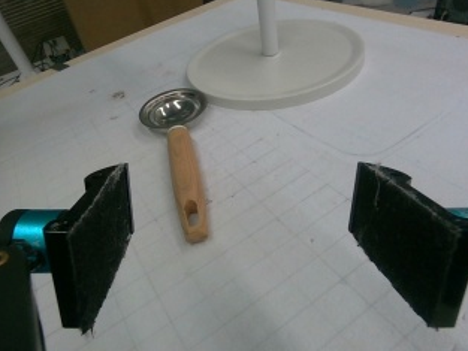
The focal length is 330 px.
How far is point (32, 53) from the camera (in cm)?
201.2
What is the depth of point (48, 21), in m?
1.968
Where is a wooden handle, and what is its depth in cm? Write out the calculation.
Pixel: (184, 168)
Edge pixels: (174, 187), (200, 181)
Size in the image = sqrt((200 - 174)**2 + (187 - 181)**2) = 27 px
Physical size ~ 2.0 cm
Depth = focal length * physical size / size in the image = 330 * 2.0 / 27 = 24.4 cm
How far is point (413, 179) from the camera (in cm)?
22.6
